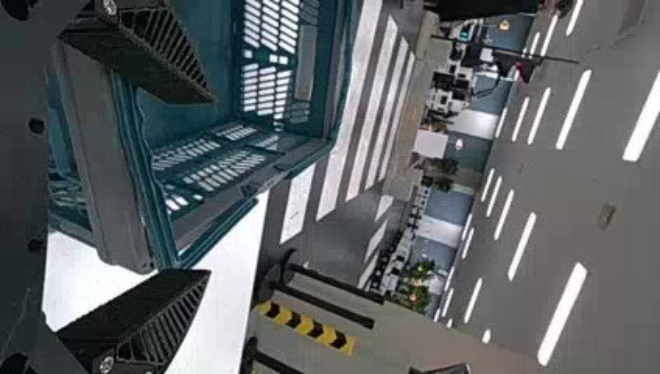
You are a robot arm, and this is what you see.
Looking at this photo, what's the depth of point (498, 112)?
A. 13.1 meters B. 7.7 meters
Answer: A. 13.1 meters
From the camera's viewpoint, is point (413, 53) closer in than point (200, 21)?
A. Yes B. No
Answer: B. No
What's the camera-distance offset of point (403, 236) beyond point (224, 136)?
A. 6.3 meters B. 12.6 meters
Answer: B. 12.6 meters
